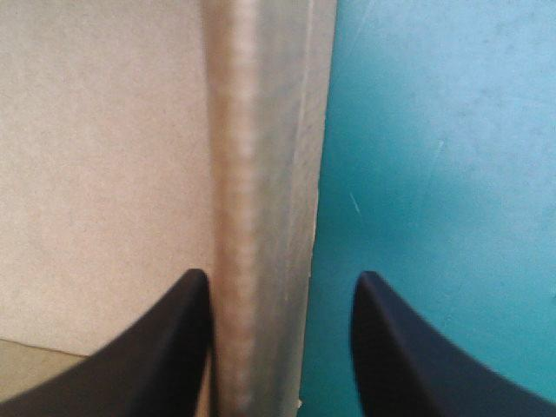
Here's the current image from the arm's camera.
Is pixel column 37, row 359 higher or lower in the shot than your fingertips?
lower
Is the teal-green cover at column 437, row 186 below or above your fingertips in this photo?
above
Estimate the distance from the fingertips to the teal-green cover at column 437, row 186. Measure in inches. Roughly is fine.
3
